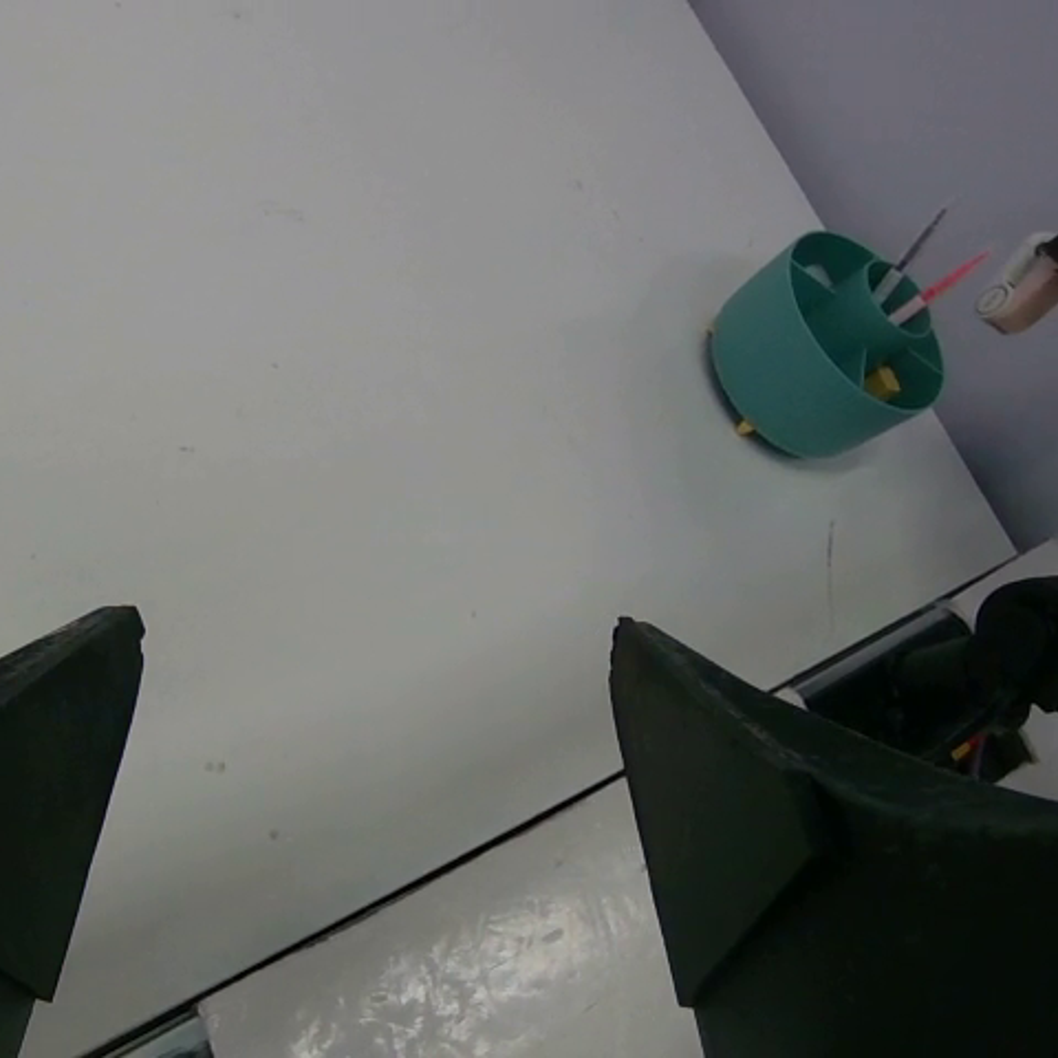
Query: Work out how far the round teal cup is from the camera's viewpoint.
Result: 0.561 m
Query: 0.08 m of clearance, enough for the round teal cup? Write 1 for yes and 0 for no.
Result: 0
